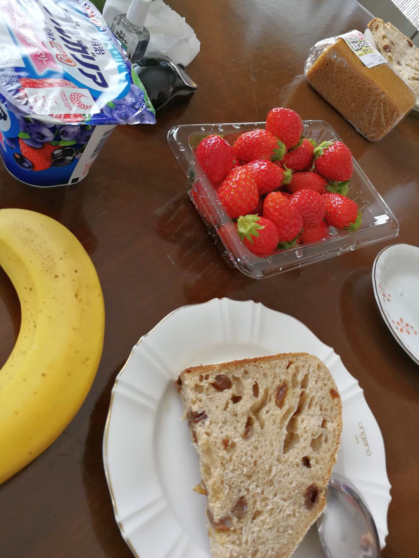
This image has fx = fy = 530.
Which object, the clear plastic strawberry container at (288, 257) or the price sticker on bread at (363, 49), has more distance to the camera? Looks like the price sticker on bread.
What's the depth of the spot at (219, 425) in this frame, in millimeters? Depth: 313 millimeters.
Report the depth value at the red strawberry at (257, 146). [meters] It's 0.385 meters away.
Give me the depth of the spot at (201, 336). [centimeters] The camera is 33.9 centimeters from the spot at (201, 336).
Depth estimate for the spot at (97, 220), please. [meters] Maybe 0.365 meters.
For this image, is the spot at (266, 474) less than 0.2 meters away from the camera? no
